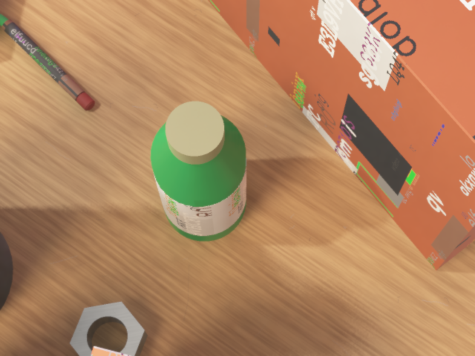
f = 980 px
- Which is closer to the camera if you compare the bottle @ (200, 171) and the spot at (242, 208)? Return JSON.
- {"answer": "bottle @ (200, 171)"}
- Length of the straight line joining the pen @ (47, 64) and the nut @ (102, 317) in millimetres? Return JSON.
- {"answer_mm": 175}
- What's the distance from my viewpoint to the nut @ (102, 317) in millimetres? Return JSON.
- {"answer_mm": 582}
